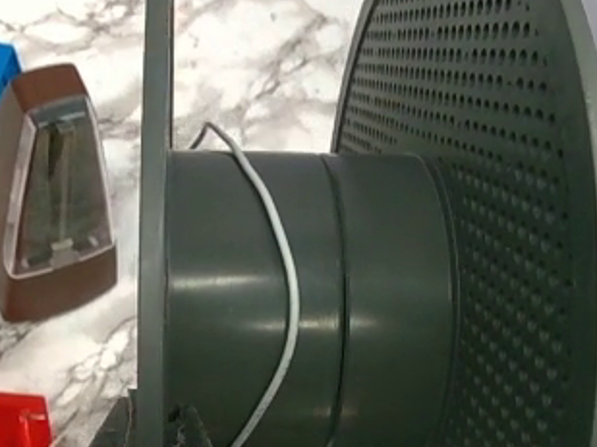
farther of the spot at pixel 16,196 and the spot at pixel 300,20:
The spot at pixel 300,20
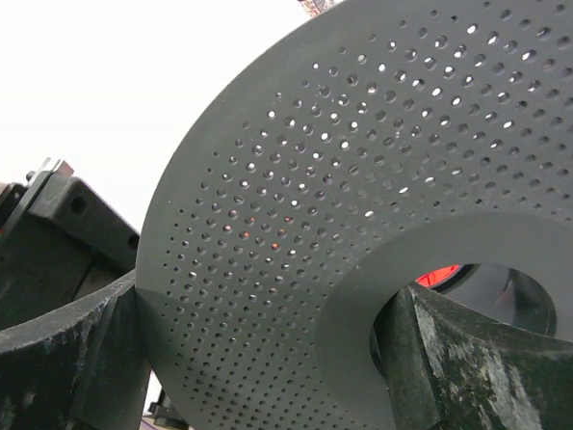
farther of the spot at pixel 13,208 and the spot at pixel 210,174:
The spot at pixel 13,208
